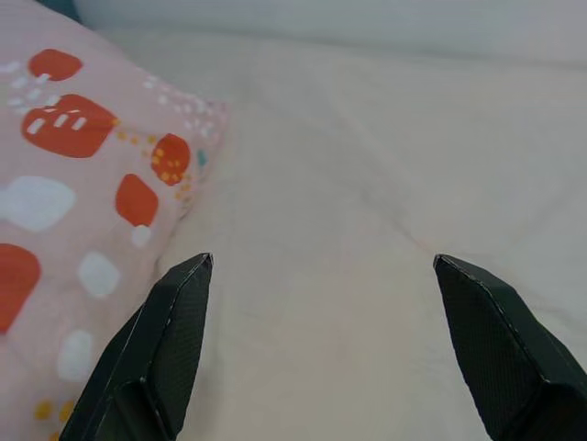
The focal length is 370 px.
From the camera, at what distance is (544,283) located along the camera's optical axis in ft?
1.398

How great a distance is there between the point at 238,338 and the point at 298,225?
156 mm

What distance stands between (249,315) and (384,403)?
0.151m

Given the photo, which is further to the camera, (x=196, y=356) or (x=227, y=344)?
(x=227, y=344)

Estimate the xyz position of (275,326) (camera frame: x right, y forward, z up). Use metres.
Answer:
(-0.019, 0.374, -0.111)

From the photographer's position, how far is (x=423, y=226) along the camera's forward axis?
0.469 metres

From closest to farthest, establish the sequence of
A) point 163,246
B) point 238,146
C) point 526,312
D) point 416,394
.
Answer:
point 526,312 < point 416,394 < point 163,246 < point 238,146

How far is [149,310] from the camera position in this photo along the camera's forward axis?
0.256 ft

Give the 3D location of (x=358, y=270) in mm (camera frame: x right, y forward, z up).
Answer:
(72, 422, -61)

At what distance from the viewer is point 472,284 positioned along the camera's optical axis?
0.299 feet

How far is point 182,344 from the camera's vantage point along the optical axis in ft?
0.274

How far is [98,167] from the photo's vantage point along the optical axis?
0.358m

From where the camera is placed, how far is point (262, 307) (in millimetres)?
386

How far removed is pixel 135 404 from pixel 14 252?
274 millimetres

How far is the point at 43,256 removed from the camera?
289 millimetres

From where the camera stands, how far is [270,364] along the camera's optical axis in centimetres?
35.0

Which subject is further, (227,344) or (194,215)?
(194,215)

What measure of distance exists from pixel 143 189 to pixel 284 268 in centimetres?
17.4

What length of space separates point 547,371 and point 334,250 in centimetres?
37.1

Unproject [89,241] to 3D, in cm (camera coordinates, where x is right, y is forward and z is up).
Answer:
(-18.0, 32.4, -2.2)

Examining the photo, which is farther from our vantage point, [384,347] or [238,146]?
[238,146]

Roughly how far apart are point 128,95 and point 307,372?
36.2 cm

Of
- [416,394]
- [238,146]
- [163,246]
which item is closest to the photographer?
[416,394]
